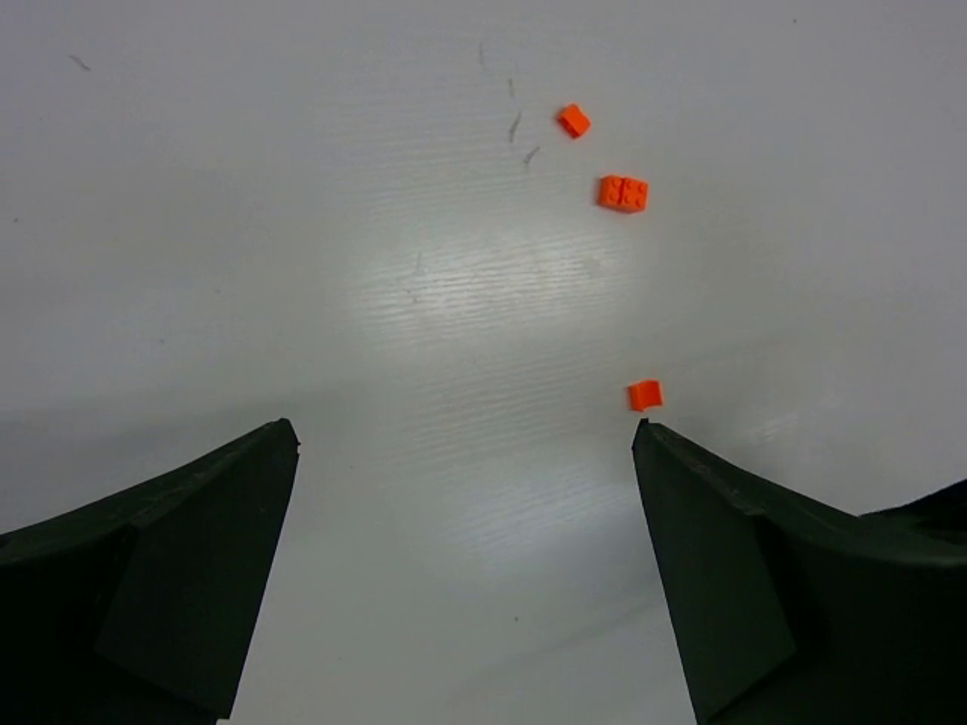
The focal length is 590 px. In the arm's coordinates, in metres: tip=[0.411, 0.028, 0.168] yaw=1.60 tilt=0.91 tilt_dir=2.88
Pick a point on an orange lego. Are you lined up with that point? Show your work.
Orange lego: at (571, 117)
Going straight down, the gripper lands at: (366, 395)
Offset right in the image ≈ 0.111 m
Offset up in the image ≈ 0.149 m
Image right, in the arm's axes = (cos(yaw), sin(yaw)) = (cos(1.60), sin(1.60)) = (-0.029, 1.000)
Image up, in the arm's axes = (-sin(yaw), cos(yaw)) = (-1.000, -0.029)
Move = offset right × image right + offset up × image up = 0.111 × (-0.029, 1.000) + 0.149 × (-1.000, -0.029) = (-0.152, 0.107) m
New position = tip + move = (0.411, 0.028) + (-0.152, 0.107) = (0.259, 0.135) m
Distance to move = √((-0.152)² + 0.107²) = 0.186 m
Lined up (within 0.02 m)? 0.186 ≥ 0.02, so no
